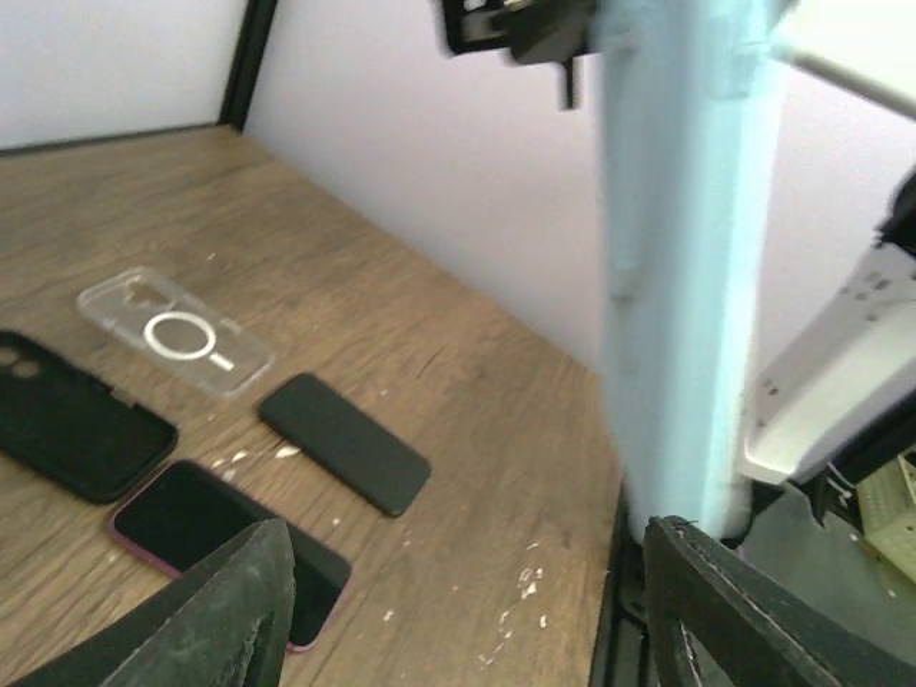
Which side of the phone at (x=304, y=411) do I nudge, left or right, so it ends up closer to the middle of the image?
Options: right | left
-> left
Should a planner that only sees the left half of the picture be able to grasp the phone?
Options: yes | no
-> yes
